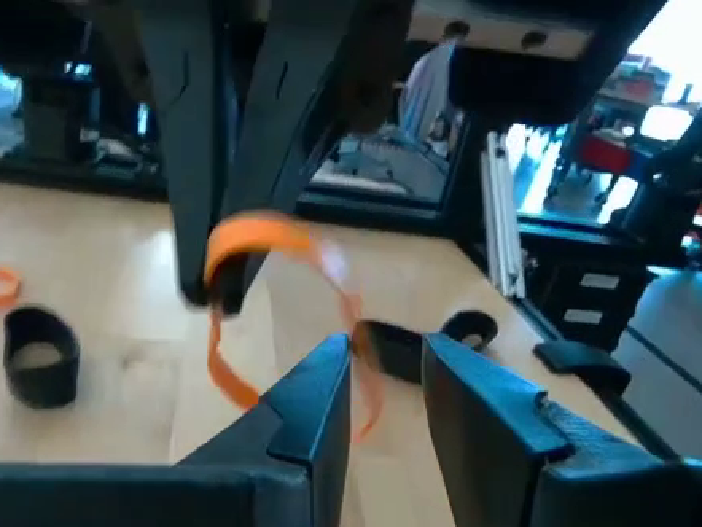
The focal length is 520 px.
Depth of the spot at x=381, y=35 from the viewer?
116 mm.
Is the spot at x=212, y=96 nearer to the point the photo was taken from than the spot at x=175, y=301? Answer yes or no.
Yes.
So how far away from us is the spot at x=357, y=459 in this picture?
216 mm.
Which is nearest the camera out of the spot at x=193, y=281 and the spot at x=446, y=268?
The spot at x=193, y=281.
